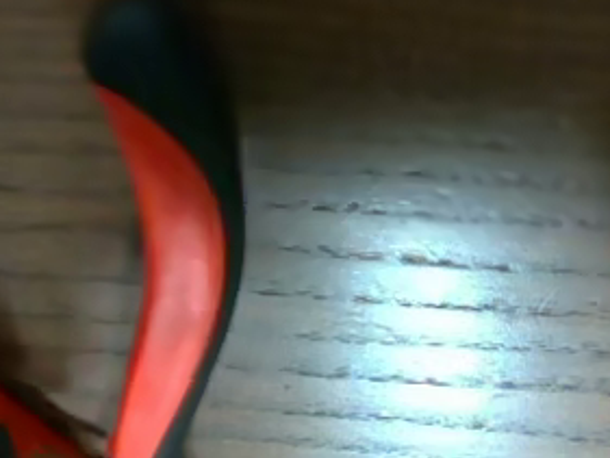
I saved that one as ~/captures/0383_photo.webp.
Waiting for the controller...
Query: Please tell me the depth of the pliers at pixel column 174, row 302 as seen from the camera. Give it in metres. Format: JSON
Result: {"result_m": 0.089}
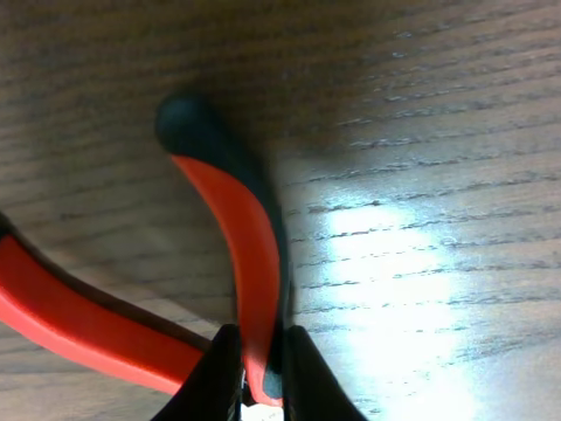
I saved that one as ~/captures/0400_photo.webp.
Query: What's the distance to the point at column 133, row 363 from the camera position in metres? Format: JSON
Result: {"result_m": 0.097}
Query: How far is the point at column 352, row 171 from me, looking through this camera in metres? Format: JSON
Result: {"result_m": 0.080}
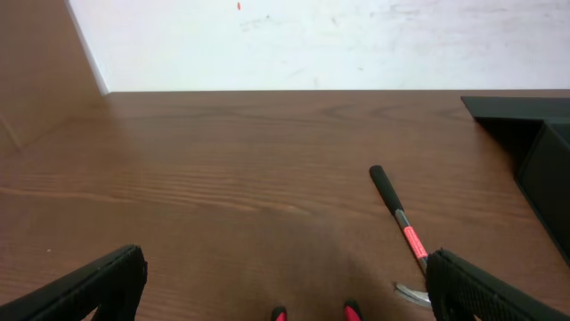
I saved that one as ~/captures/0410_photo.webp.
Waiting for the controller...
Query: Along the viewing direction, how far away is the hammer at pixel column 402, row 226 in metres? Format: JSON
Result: {"result_m": 0.297}
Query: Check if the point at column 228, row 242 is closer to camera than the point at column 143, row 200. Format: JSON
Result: {"result": true}
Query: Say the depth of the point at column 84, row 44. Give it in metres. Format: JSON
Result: {"result_m": 0.621}
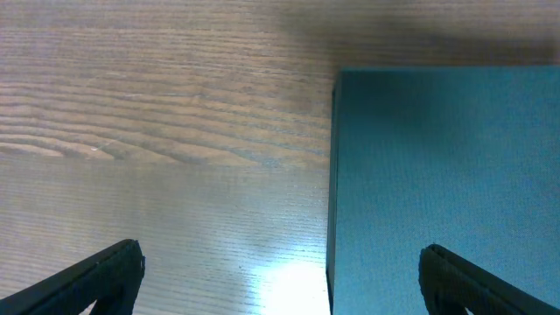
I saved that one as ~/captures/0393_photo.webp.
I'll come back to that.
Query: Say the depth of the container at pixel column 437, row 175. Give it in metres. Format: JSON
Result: {"result_m": 0.192}
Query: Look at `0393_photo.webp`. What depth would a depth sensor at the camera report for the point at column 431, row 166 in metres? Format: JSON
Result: {"result_m": 0.193}
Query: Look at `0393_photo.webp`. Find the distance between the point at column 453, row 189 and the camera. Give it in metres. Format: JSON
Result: {"result_m": 0.191}
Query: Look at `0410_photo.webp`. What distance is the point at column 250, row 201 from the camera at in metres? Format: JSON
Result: {"result_m": 0.352}
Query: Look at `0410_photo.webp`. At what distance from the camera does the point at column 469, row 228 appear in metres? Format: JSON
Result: {"result_m": 0.294}
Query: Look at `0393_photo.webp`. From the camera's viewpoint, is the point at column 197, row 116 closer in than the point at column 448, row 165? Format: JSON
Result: {"result": false}
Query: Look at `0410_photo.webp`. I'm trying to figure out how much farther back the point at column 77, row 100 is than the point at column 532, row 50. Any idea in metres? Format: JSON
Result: {"result_m": 0.127}
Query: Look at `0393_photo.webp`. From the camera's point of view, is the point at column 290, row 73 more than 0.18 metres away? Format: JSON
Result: {"result": true}
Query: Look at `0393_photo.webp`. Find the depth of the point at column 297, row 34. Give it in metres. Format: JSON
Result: {"result_m": 0.284}
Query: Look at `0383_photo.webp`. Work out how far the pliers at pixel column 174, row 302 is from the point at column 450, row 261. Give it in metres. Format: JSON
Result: {"result_m": 0.038}
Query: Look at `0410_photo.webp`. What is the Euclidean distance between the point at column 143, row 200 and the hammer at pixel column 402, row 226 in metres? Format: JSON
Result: {"result_m": 0.310}
